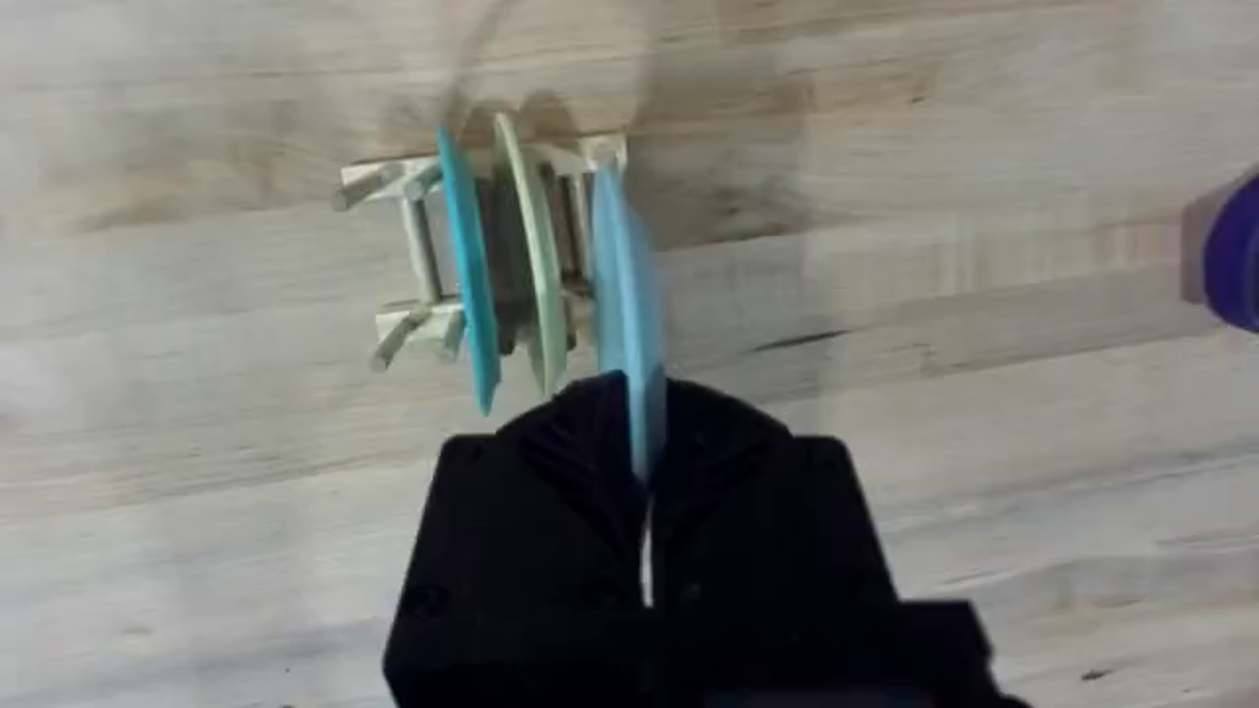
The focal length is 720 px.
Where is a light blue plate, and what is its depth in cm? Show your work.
Pixel: (457, 176)
Edge pixels: (451, 138), (491, 397)
Size in the image = √((491 - 451)² + (397 - 138)²) = 262 px
Real size ≈ 9.0 cm
Depth = focal length · real size / size in the image = 720 · 9.0 / 262 = 24.7 cm
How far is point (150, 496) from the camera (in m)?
0.365
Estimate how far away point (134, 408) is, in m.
0.350
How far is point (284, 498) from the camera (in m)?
0.374
